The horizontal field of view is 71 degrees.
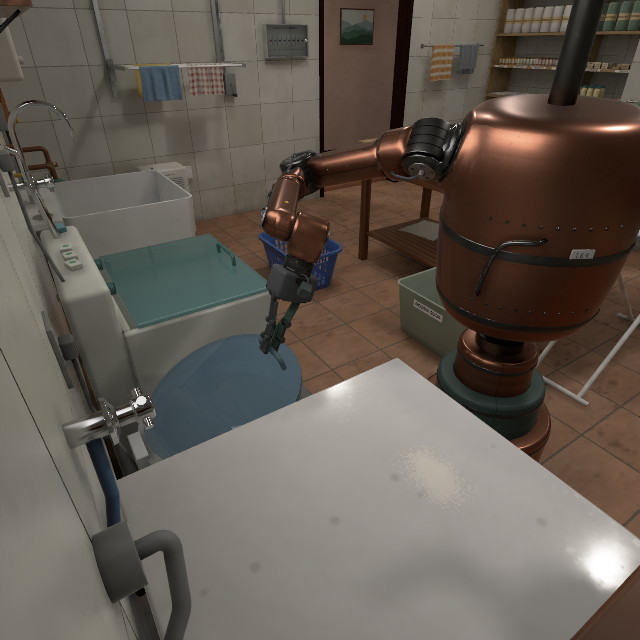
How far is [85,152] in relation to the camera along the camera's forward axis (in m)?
3.371

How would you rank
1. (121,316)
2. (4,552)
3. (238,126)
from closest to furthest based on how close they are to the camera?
(4,552) → (121,316) → (238,126)

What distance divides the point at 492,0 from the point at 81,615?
6.143 meters

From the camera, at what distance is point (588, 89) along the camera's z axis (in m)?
4.411

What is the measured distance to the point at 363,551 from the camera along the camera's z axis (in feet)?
1.835

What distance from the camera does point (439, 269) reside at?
1079 mm

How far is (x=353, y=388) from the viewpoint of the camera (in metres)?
0.822

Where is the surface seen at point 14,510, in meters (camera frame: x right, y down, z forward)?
(-0.126, 0.079, 0.184)

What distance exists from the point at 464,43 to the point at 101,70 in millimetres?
3751

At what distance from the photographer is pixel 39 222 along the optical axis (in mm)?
1567

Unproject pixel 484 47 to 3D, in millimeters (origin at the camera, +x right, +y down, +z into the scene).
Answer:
(1855, -3073, 5030)

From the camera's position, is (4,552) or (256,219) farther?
(256,219)

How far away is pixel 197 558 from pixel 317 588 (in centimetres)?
15.3

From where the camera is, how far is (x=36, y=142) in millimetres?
3180

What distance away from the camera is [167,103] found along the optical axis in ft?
11.575

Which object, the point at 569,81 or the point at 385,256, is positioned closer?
the point at 569,81

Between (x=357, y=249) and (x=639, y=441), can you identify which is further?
(x=357, y=249)

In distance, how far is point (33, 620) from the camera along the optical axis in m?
0.160

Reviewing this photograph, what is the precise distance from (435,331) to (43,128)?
3.054m

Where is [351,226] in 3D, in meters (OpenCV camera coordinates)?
(0.280, -0.831, 3.963)

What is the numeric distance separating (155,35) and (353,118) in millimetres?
3489

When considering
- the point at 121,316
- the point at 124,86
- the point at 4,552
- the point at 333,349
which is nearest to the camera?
the point at 4,552

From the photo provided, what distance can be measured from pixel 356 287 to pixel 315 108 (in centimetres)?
220.7
